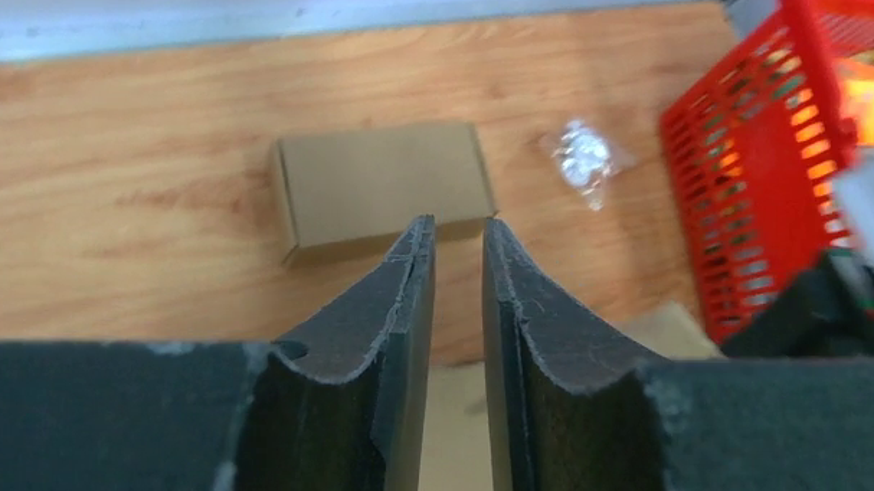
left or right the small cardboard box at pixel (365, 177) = left
